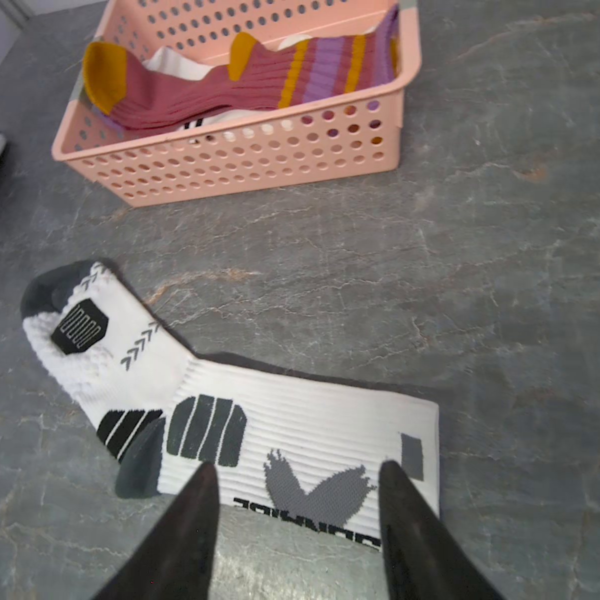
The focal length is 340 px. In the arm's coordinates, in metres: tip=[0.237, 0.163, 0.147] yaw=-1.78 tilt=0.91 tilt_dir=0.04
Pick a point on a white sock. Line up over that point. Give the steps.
White sock: pixel (298, 440)
Going straight down, the gripper lands at: (358, 465)
Offset right in the image ≈ -0.040 m
Offset up in the image ≈ 0.013 m
Image right, in the arm's axes = (cos(yaw), sin(yaw)) = (cos(-1.78), sin(-1.78)) = (-0.208, -0.978)
Image up, in the arm's axes = (-sin(yaw), cos(yaw)) = (0.978, -0.208)
Move = offset right * image right + offset up * image up = -0.040 * (-0.208, -0.978) + 0.013 * (0.978, -0.208) = (0.021, 0.036) m
Target = tip + move = (0.237, 0.163) + (0.021, 0.036) = (0.258, 0.199) m
Distance to move = sqrt(0.021^2 + 0.036^2) = 0.042 m
Lined up to begin with (within 0.02 m)? 0.042 >= 0.02, so no
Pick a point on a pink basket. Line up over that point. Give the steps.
Pink basket: pixel (331, 138)
Going straight down, the gripper lands at: (358, 465)
Offset right in the image ≈ 0.000 m
Offset up in the image ≈ 0.199 m
Image right, in the arm's axes = (cos(yaw), sin(yaw)) = (cos(-1.78), sin(-1.78)) = (-0.208, -0.978)
Image up, in the arm's axes = (-sin(yaw), cos(yaw)) = (0.978, -0.208)
Move = offset right * image right + offset up * image up = 0.000 * (-0.208, -0.978) + 0.199 * (0.978, -0.208) = (0.195, -0.041) m
Target = tip + move = (0.237, 0.163) + (0.195, -0.041) = (0.432, 0.122) m
Distance to move = sqrt(0.195^2 + (-0.041)^2) = 0.199 m
Lined up to begin with (within 0.02 m)? 0.199 >= 0.02, so no
